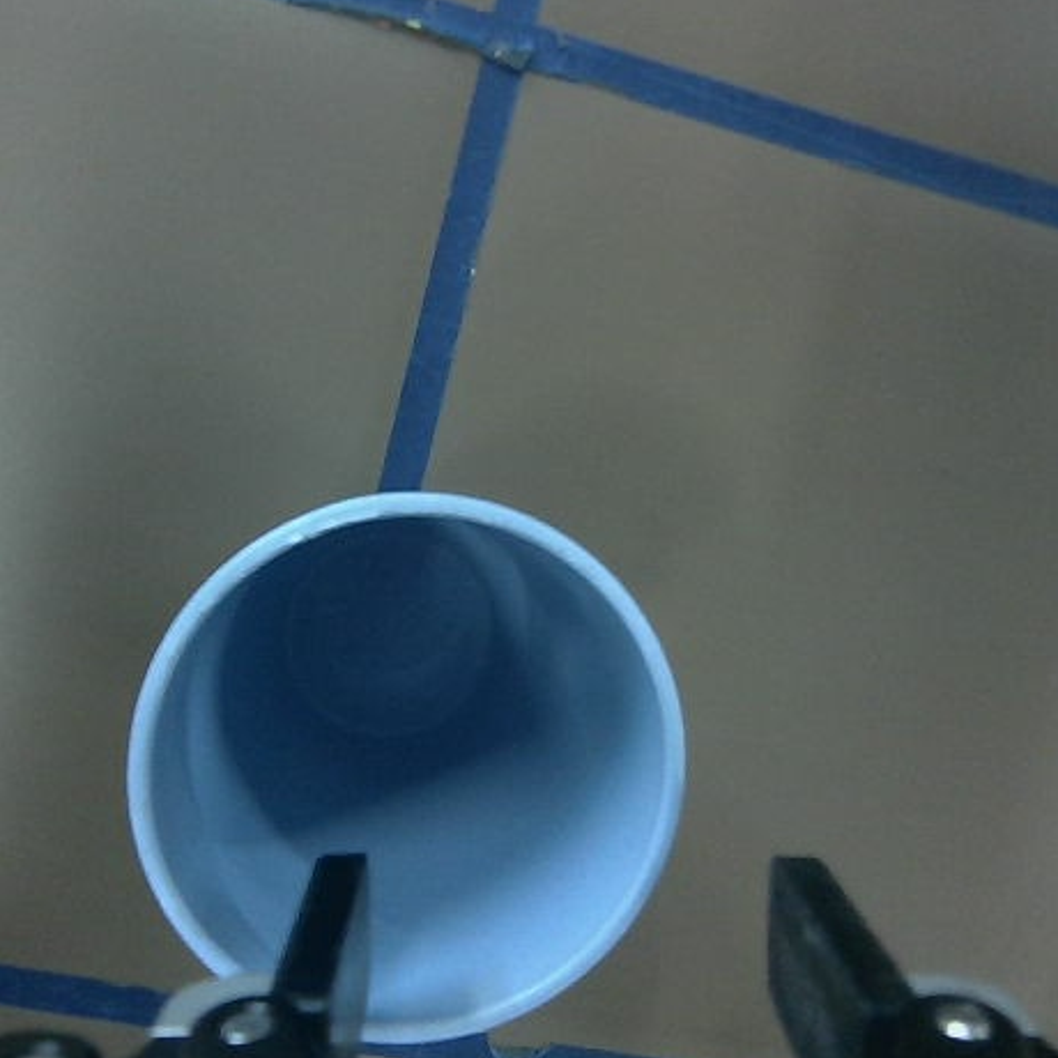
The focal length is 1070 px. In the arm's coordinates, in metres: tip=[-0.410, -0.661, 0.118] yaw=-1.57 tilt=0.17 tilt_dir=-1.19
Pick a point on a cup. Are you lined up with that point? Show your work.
Cup: pixel (412, 681)
Where the gripper would land: (534, 857)
Offset right in the picture ≈ -0.015 m
Offset up in the picture ≈ 0.017 m
Picture right, in the arm's axes = (cos(yaw), sin(yaw)) = (cos(-1.57), sin(-1.57)) = (0.001, -1.000)
Picture up, in the arm's axes = (-sin(yaw), cos(yaw)) = (1.000, 0.001)
Move = offset right × picture right + offset up × picture up = -0.015 × (0.001, -1.000) + 0.017 × (1.000, 0.001) = (0.017, 0.015) m
Goal = tip + move = (-0.410, -0.661) + (0.017, 0.015) = (-0.393, -0.646) m
Distance to move = √(0.017² + 0.015²) = 0.023 m
Lined up (within 0.02 m)? 0.023 ≥ 0.02, so no
